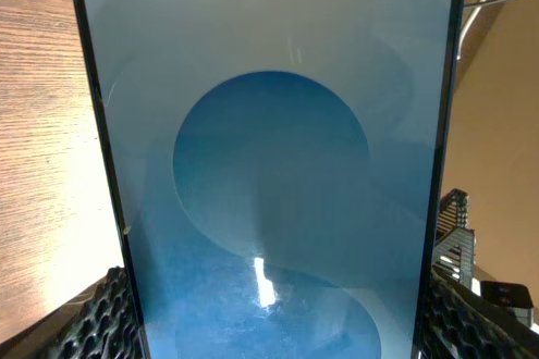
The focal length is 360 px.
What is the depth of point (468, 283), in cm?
29.2
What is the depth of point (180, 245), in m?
0.085
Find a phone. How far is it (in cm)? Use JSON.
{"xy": [271, 70], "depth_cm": 7.4}
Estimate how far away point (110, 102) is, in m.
0.076
